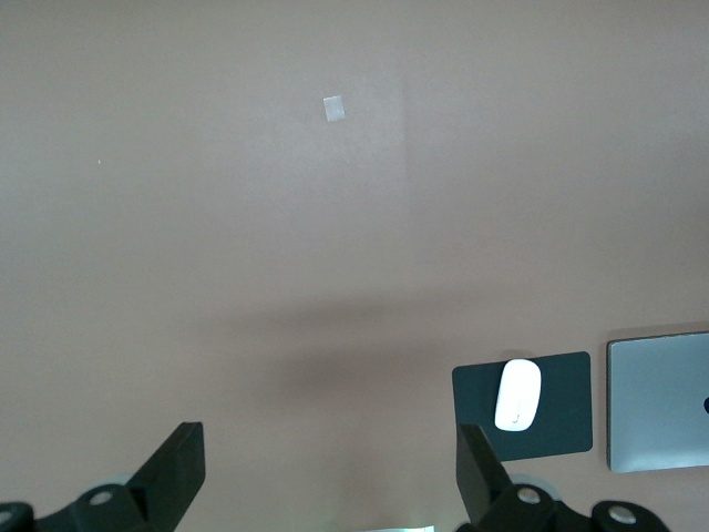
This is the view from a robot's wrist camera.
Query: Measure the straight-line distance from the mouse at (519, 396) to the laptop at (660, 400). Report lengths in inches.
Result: Roughly 8.7 inches
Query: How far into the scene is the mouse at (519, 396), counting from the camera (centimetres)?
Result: Roughly 62.5 centimetres
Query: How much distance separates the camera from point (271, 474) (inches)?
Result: Roughly 26.1 inches
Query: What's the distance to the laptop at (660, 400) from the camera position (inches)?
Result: Roughly 25.2 inches
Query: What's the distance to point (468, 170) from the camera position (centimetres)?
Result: Roughly 58.9 centimetres
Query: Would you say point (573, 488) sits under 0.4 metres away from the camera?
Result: No
